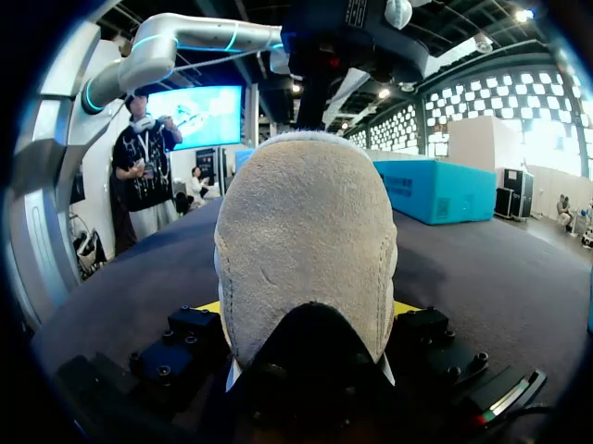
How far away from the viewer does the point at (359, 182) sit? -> 6.6 centimeters
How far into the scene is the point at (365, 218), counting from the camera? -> 6.5 centimeters
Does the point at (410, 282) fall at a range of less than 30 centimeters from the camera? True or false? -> True
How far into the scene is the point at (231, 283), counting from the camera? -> 6.3 centimeters
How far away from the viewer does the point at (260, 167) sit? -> 6.5 centimeters
